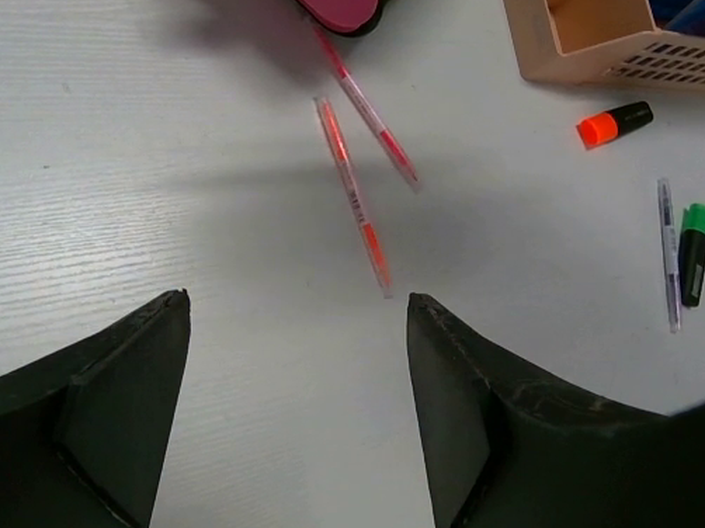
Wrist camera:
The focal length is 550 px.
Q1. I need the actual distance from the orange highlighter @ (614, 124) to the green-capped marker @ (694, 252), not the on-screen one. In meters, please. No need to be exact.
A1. 0.15 m.

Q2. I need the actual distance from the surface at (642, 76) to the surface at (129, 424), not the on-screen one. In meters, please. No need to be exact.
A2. 0.59 m.

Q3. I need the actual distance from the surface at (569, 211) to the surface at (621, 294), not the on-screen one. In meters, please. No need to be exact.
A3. 0.09 m.

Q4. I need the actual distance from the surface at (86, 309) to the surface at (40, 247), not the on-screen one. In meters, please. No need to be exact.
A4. 0.04 m.

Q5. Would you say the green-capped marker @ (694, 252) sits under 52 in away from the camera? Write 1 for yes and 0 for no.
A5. 1

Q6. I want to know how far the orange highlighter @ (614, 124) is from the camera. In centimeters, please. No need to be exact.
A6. 53 cm.

